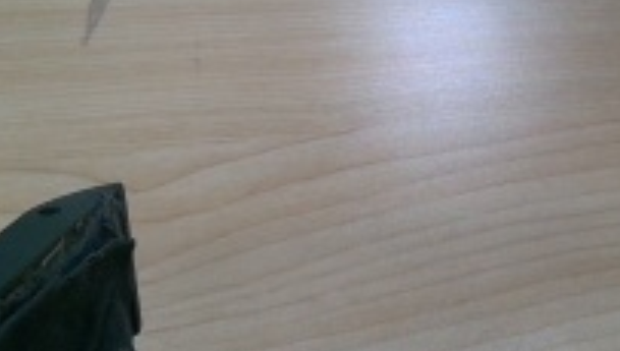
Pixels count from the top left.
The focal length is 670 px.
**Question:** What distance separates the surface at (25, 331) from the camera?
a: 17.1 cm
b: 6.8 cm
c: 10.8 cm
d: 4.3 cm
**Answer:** b

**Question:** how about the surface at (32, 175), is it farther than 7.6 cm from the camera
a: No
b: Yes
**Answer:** b

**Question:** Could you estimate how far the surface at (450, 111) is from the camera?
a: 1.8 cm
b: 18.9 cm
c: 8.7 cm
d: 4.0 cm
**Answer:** b

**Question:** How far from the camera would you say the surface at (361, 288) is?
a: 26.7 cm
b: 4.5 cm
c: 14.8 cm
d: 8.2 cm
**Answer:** c

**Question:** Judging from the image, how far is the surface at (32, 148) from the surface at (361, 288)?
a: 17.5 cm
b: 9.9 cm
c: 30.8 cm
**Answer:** b

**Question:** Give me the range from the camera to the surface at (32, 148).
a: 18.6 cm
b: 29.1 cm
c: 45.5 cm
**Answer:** a

